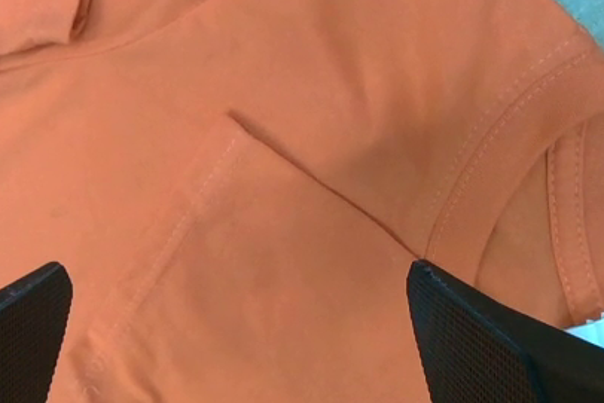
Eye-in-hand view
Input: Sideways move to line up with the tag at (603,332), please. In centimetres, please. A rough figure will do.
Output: Right by 12 centimetres
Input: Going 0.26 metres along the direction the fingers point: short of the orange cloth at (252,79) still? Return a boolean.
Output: False
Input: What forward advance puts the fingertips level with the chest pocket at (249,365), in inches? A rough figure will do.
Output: 1 inch
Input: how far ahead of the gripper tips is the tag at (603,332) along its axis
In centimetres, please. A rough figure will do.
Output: 1 centimetre
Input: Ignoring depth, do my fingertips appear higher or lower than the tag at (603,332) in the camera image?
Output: Higher
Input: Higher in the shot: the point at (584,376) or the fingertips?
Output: The fingertips
